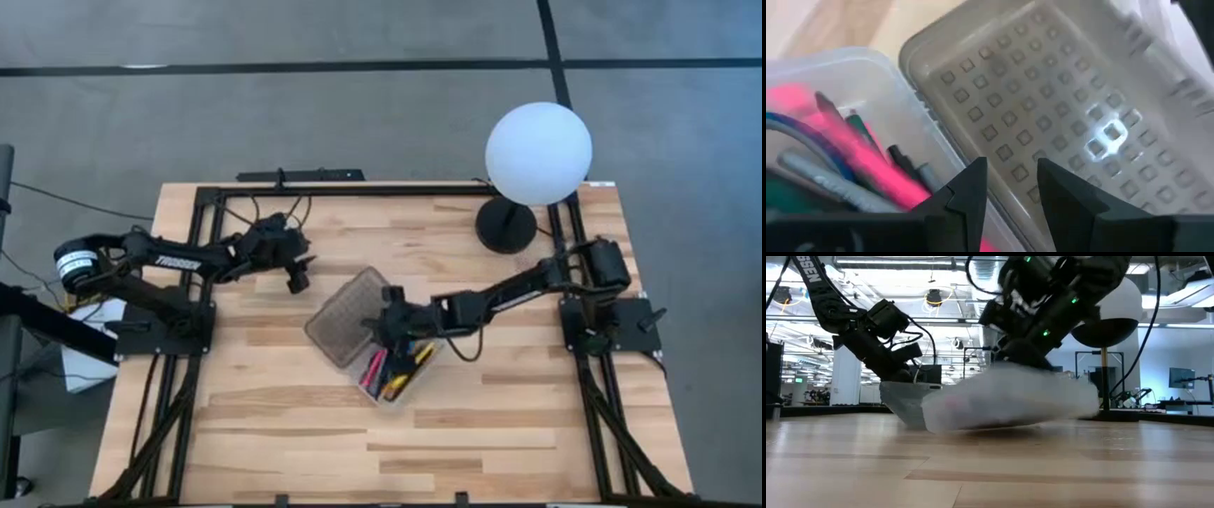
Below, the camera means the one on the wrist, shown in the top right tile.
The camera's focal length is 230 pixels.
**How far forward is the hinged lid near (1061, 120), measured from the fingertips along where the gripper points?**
Depth-wise, along the approach, the hinged lid near (1061, 120) lies in front of the fingers by 74 mm.

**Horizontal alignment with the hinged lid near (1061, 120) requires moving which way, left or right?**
In this image, the hinged lid near (1061, 120) sits on the gripper's right.

